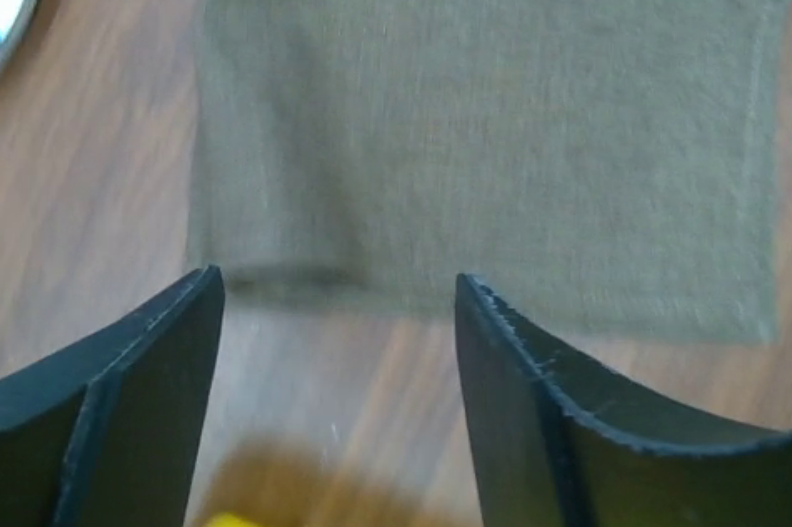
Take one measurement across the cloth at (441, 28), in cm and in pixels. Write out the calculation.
Actual size ≈ 24.2 cm
Opposite edges: (206, 6), (777, 60)
Apparent size = √((777 - 206)² + (60 - 6)²) = 574 px
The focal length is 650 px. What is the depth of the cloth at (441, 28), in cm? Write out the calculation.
Depth = focal length × actual size / apparent size = 650 × 24.2 / 574 = 27.4 cm
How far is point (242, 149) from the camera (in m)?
0.27
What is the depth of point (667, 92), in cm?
27.0
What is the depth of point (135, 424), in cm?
9.2
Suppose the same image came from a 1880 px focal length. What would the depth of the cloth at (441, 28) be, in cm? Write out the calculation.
Depth = focal length × actual size / apparent size = 1880 × 24.2 / 574 = 79.3 cm
